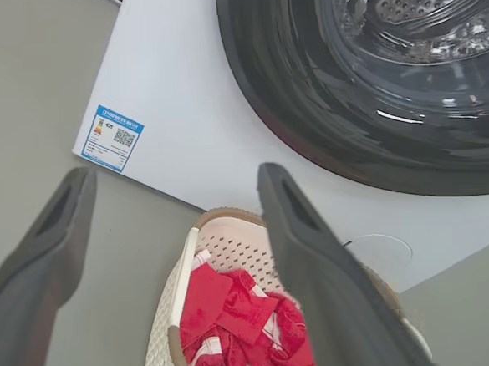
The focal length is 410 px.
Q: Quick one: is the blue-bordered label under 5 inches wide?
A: yes
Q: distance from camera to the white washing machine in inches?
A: approximately 17.4 inches
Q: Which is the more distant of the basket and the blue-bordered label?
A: the blue-bordered label
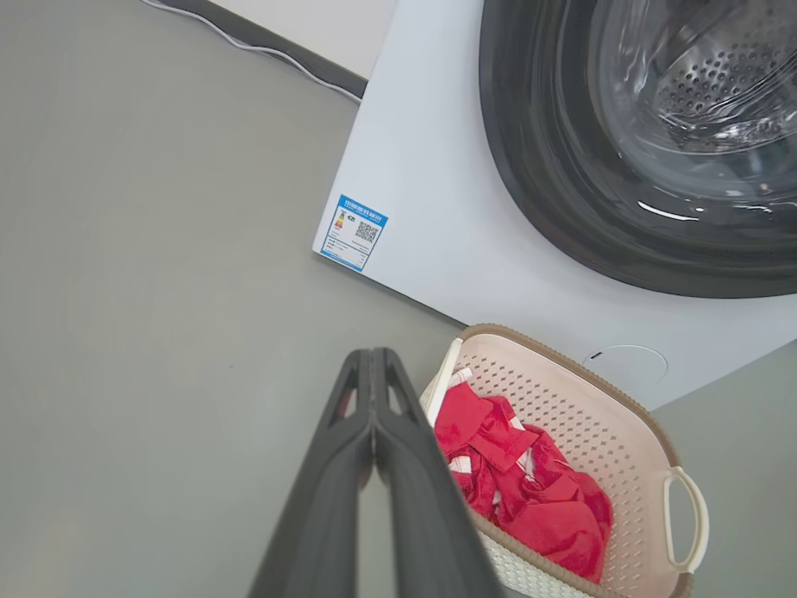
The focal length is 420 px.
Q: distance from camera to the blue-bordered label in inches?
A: approximately 22.9 inches
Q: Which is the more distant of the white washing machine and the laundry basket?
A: the laundry basket
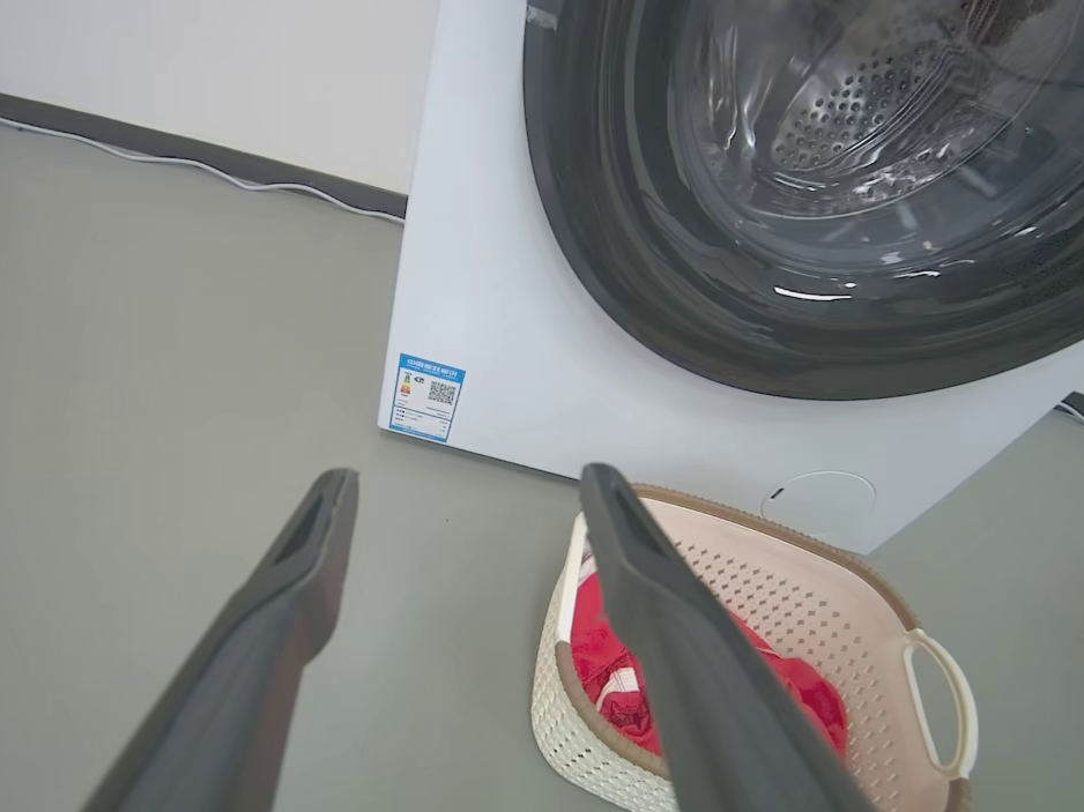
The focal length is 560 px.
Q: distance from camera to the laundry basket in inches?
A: approximately 18.9 inches
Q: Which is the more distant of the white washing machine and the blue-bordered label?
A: the blue-bordered label
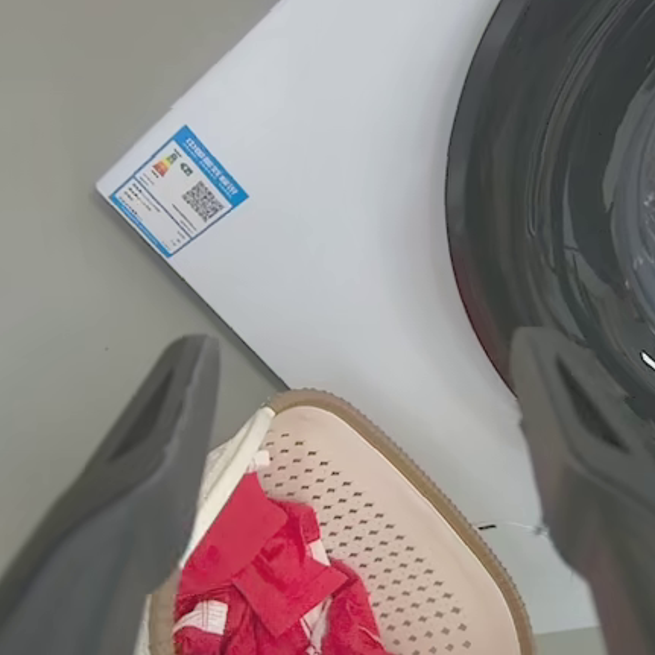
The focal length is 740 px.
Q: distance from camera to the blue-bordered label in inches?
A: approximately 22.6 inches
